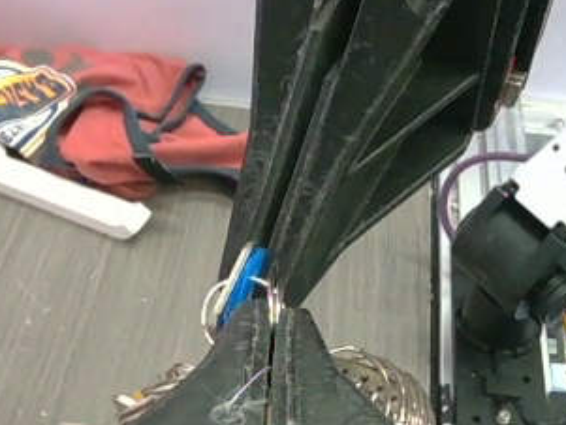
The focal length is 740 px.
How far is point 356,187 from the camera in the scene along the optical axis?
0.168m

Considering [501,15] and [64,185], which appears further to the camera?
[64,185]

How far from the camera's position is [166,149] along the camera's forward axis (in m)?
0.662

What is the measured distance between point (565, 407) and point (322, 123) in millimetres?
485

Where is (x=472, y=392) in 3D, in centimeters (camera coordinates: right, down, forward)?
(14.6, 13.8, 56.0)

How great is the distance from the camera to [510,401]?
55.6cm

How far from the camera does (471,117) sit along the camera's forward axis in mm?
188

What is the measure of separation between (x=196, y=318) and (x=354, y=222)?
44.5cm

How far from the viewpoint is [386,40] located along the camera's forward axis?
5.76 inches

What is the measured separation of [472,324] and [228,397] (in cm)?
50.9

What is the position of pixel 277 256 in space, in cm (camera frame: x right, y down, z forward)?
(-0.1, 1.0, 16.1)

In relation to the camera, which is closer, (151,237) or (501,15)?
(501,15)

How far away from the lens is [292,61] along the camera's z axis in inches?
6.11

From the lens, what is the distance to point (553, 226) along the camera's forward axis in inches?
19.00

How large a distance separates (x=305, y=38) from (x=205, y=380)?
0.081 m

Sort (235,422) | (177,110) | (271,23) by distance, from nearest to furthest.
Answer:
(235,422) < (271,23) < (177,110)

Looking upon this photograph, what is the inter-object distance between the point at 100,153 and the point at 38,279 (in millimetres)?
122

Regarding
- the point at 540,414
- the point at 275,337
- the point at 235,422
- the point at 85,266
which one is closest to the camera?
the point at 235,422

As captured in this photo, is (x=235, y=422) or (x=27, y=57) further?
(x=27, y=57)

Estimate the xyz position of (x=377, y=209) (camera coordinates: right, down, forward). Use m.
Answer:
(0.024, -0.001, 0.186)

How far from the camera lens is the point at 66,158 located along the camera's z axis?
65.2 centimetres

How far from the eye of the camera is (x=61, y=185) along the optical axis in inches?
26.44

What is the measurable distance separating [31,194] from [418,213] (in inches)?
14.12
